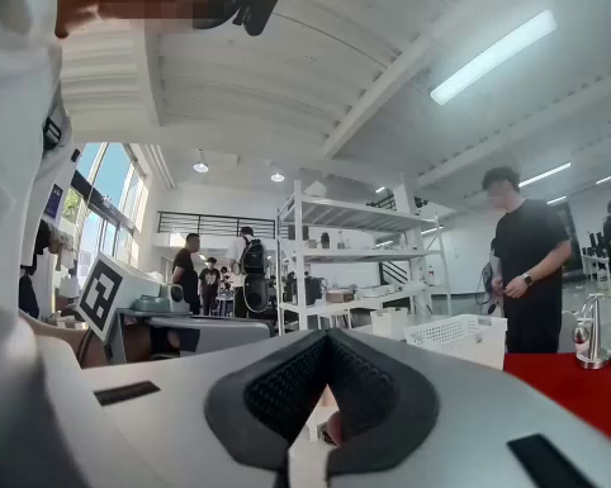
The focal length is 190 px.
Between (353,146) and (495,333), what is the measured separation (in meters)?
2.62

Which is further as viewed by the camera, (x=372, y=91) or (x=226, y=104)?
(x=226, y=104)

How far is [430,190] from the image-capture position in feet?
10.86

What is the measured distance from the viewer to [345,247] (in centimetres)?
221.5

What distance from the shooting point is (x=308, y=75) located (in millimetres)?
1412

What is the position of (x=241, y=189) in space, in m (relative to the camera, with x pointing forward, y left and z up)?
(8.110, 2.847, 2.369)

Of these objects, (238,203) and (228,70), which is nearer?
(228,70)

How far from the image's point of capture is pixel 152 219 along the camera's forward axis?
6.29 meters

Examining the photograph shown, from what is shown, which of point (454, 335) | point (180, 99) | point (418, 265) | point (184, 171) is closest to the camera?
point (454, 335)

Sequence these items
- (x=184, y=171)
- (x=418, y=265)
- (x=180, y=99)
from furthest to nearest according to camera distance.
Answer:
(x=184, y=171) > (x=418, y=265) > (x=180, y=99)

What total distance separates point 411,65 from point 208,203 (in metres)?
8.10

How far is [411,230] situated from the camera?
8.707 feet

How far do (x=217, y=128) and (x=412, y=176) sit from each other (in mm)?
3275

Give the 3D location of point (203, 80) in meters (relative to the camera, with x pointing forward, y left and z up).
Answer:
(1.376, 1.022, 1.530)

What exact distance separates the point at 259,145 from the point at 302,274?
1.62 m

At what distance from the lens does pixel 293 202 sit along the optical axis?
1746 millimetres

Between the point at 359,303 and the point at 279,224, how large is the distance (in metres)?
1.13

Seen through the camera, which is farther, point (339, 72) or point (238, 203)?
point (238, 203)

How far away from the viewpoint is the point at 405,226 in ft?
8.02

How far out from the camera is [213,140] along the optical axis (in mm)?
1904

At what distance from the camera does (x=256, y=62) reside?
126.6 cm

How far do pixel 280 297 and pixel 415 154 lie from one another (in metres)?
2.82

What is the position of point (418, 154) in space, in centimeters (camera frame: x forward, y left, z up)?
(248.1, -175.3, 141.3)
